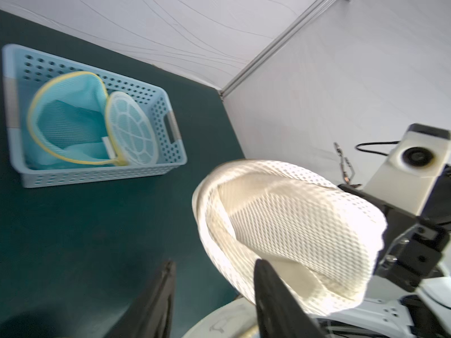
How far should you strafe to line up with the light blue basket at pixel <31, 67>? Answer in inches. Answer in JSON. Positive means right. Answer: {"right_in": -12.5}
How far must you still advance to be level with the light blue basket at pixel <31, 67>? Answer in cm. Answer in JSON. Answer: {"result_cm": 29.9}
